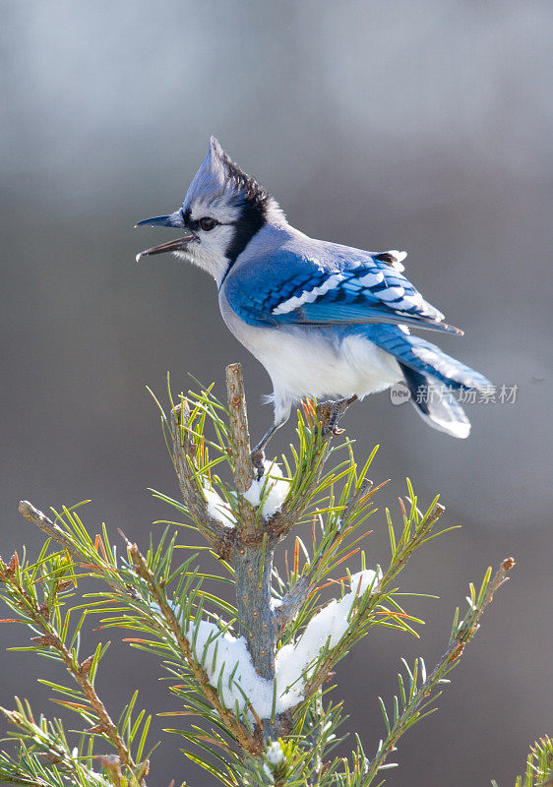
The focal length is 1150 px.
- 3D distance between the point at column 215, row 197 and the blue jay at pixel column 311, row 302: 5.1 inches.
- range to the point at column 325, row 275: 32.2 inches.
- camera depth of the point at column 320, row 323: 31.5 inches.
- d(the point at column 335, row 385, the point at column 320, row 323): 1.8 inches.
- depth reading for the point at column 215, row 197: 34.5 inches.
